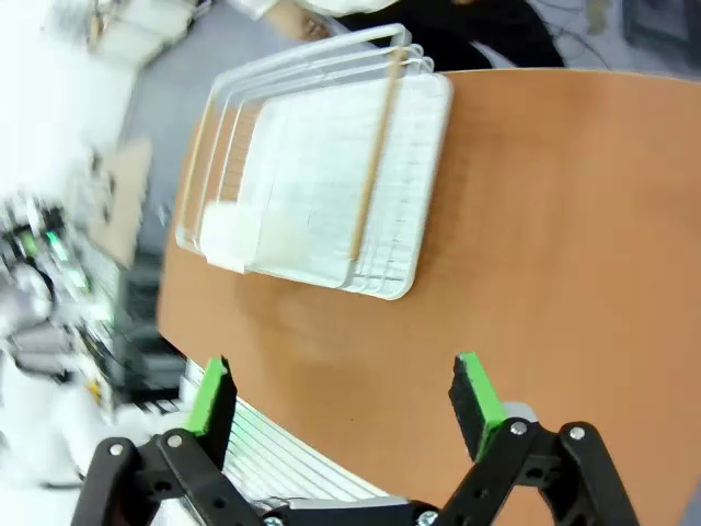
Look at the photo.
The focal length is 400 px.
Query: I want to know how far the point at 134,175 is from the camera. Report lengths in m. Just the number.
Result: 1.68
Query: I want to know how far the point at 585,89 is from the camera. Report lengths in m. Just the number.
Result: 0.38
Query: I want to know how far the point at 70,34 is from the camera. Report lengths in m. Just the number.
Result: 3.01
